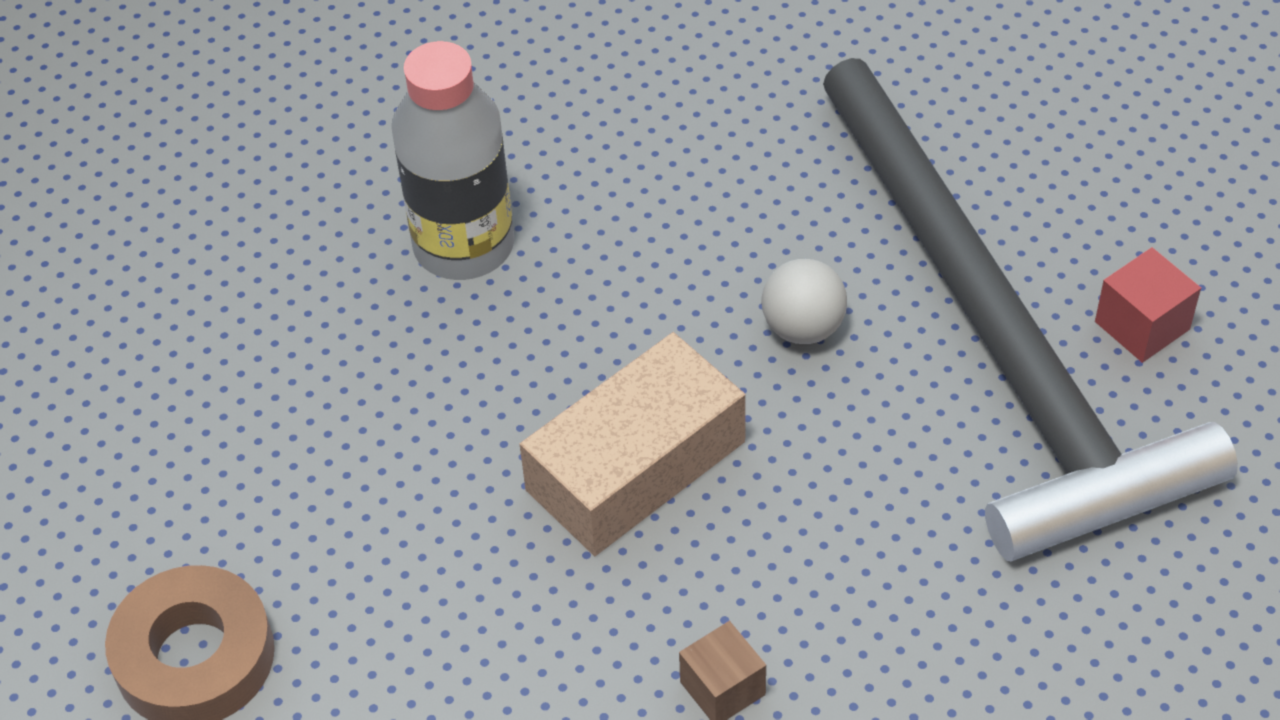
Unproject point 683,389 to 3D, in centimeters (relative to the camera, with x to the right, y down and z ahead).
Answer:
(1.9, 1.3, 98.7)

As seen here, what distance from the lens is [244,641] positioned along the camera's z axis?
0.939 m

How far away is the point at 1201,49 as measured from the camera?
1.156 meters

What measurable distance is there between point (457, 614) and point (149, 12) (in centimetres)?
41.9

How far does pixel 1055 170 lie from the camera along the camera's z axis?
110.9 centimetres

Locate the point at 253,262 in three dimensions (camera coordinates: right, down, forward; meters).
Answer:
(-0.189, -0.048, 1.089)

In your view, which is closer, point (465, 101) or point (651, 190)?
point (465, 101)

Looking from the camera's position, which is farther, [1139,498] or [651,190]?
[651,190]

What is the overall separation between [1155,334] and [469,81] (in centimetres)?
33.4

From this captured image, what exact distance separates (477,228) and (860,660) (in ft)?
0.905

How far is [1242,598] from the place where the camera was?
958mm

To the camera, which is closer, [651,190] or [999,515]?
[999,515]

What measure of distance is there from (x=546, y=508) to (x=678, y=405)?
0.248ft

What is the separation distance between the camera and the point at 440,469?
1012 millimetres

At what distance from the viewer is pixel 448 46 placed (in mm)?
1003

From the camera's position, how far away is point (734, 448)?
39.80 inches

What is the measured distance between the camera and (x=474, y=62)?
116.6 cm
